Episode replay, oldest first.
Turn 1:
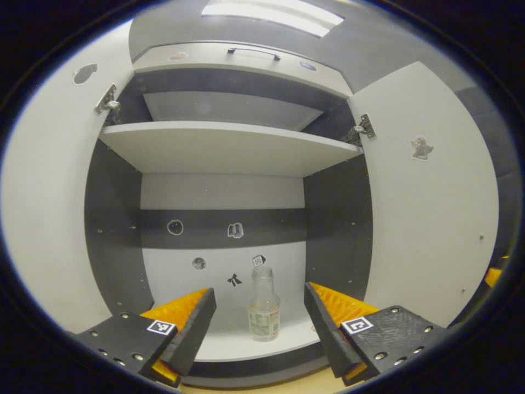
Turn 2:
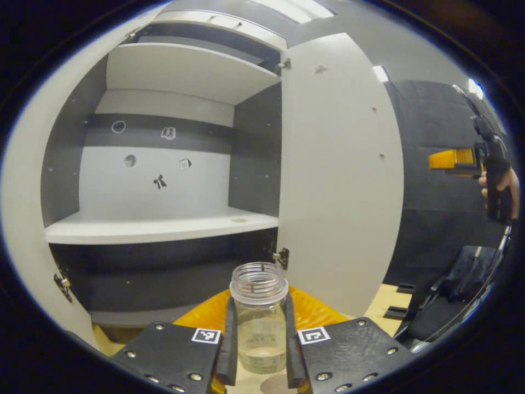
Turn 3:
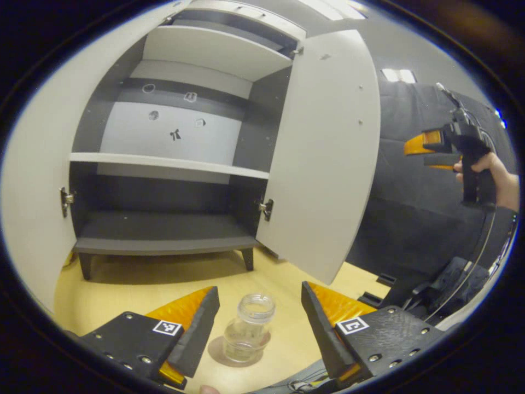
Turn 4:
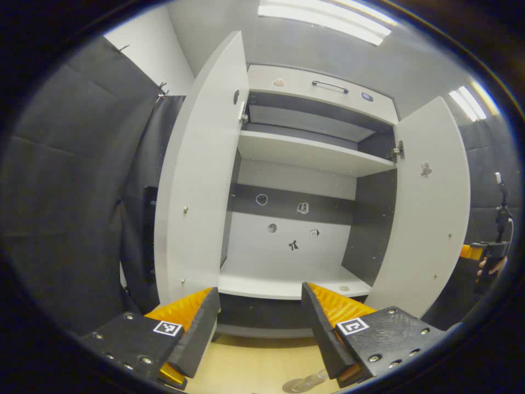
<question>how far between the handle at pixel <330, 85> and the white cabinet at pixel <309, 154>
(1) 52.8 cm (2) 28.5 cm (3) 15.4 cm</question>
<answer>(2) 28.5 cm</answer>
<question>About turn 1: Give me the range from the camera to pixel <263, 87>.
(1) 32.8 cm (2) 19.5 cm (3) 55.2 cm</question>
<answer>(1) 32.8 cm</answer>
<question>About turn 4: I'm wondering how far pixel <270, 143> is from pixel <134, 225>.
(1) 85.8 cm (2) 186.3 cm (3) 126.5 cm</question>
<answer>(1) 85.8 cm</answer>
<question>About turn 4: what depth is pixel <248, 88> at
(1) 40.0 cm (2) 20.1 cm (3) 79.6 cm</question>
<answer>(1) 40.0 cm</answer>
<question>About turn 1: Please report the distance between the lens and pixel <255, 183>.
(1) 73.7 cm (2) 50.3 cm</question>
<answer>(2) 50.3 cm</answer>
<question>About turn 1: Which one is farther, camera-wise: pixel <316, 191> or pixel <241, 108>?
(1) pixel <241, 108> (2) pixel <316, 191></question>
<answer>(2) pixel <316, 191></answer>
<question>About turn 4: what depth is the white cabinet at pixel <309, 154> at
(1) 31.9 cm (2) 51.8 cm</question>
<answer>(2) 51.8 cm</answer>
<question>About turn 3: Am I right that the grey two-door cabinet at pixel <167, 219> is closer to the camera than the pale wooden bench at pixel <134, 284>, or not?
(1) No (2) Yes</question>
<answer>(1) No</answer>
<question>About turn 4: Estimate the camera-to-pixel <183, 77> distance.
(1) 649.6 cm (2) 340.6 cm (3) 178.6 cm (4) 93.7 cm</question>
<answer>(3) 178.6 cm</answer>
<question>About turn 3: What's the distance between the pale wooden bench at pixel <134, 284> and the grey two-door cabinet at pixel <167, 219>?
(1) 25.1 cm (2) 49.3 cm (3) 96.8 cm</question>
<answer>(1) 25.1 cm</answer>
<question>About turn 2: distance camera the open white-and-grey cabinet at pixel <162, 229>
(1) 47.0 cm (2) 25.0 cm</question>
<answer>(2) 25.0 cm</answer>
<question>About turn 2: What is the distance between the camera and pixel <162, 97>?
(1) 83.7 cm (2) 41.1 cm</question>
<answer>(2) 41.1 cm</answer>
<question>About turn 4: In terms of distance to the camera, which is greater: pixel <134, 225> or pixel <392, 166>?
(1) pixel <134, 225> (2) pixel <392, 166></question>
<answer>(1) pixel <134, 225></answer>
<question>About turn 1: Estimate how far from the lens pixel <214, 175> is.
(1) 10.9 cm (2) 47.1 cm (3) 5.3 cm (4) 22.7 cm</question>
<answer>(2) 47.1 cm</answer>
